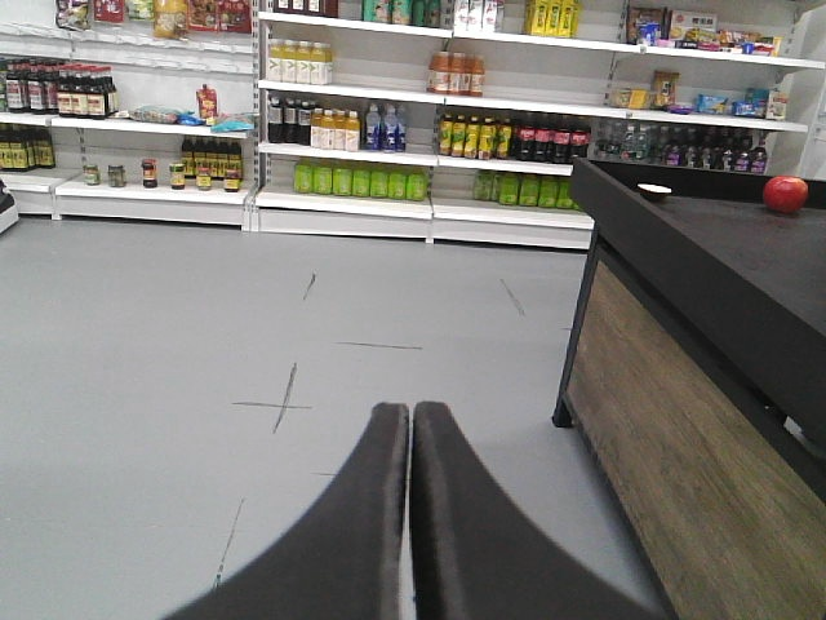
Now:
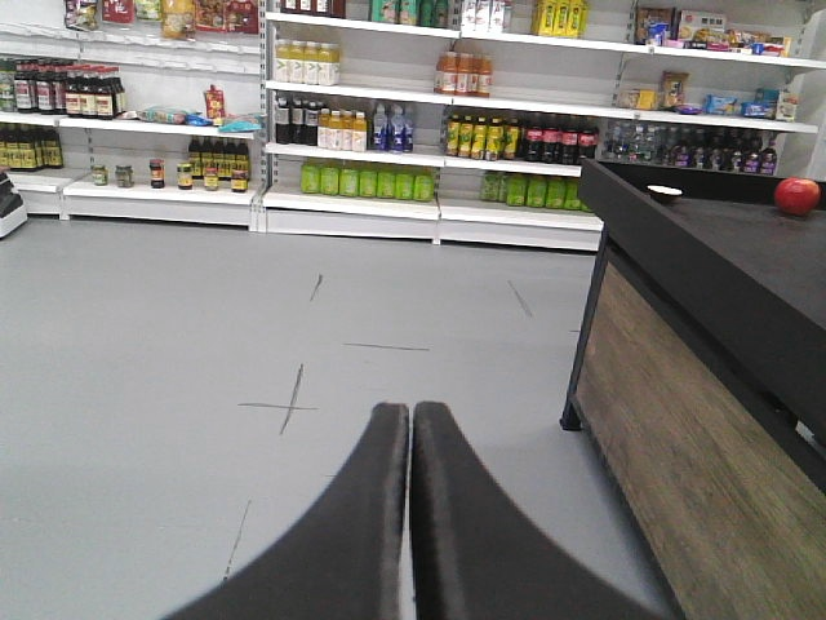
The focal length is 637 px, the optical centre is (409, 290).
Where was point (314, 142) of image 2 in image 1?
[307, 142]
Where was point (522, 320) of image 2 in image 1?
[514, 319]
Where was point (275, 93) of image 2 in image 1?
[268, 93]
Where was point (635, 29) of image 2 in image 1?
[627, 28]
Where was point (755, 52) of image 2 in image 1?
[745, 51]
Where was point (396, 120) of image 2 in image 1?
[389, 120]
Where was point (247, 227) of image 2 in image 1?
[240, 227]
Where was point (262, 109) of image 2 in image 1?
[255, 108]
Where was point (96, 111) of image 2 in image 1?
[88, 111]
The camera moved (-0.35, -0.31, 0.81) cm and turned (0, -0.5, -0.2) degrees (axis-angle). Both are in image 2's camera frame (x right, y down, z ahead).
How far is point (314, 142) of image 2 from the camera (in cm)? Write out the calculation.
In image 1: (307, 142)
Lens distortion: small
With the camera's turn undone = (307, 142) rotated by (0, 0.5, 0.2) degrees = (313, 142)
Parallax in x = 313 − 314 = -1 px, too small to triangulate
Depth by eye ≈ 329.9 cm
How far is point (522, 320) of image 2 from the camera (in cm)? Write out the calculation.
In image 1: (514, 319)
Lens distortion: small
With the camera's turn undone = (514, 319) rotated by (0, 0.5, 0.2) degrees = (520, 319)
Parallax in x = 520 − 522 = -2 px, too small to triangulate
Depth by eye ≈ 253.0 cm
